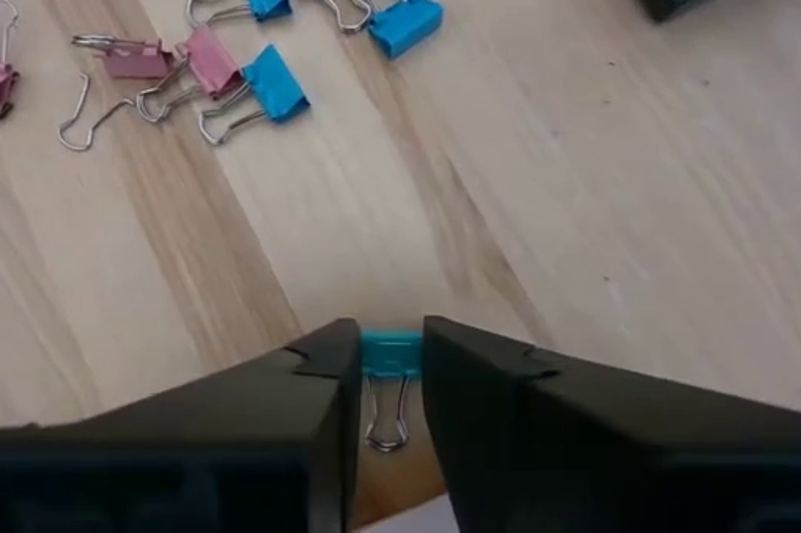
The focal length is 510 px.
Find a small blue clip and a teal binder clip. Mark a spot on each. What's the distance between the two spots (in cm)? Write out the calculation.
Small blue clip: pixel (403, 24), depth ≈ 11.1 cm
Teal binder clip: pixel (392, 346), depth ≈ 10.1 cm
Gap in the image plane ≈ 6.9 cm
Depth gap = 11.1 − 10.1 = 1.0 cm
Straight-line distance = √(gap in the image plane² + depth gap²) = √(6.9² + 1.0²) = 7.0 cm
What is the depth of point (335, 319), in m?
0.102
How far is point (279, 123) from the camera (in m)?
0.114
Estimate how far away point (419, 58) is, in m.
0.114
